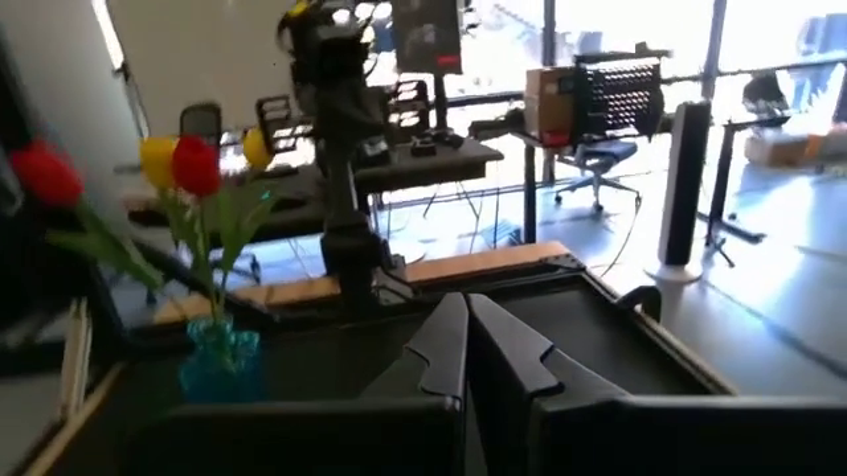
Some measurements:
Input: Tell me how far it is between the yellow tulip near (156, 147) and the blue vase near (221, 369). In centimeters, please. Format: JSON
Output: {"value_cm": 24.2}
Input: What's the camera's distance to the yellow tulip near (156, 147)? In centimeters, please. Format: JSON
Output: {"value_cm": 33.0}
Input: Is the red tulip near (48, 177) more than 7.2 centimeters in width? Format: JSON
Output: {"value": false}
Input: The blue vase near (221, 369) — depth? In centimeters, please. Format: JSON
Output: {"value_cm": 45.1}
